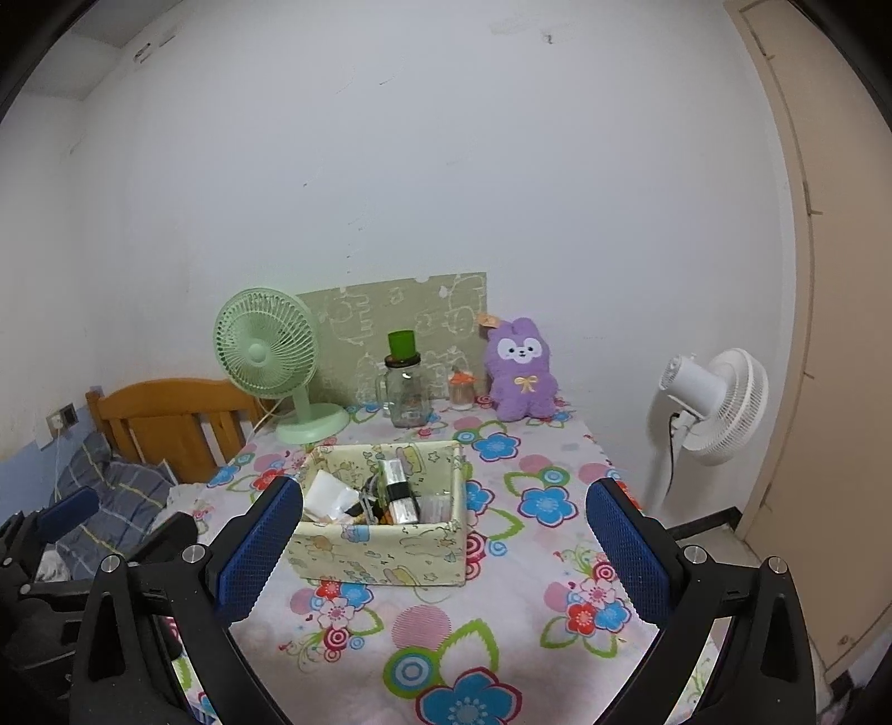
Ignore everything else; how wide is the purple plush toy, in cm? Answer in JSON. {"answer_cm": 12.0}
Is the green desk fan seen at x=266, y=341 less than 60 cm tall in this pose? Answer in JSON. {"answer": true}
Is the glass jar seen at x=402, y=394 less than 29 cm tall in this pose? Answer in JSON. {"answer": true}
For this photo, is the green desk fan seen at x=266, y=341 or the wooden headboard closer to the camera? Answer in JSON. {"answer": "green desk fan"}
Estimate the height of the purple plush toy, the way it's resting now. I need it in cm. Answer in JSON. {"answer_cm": 15.6}
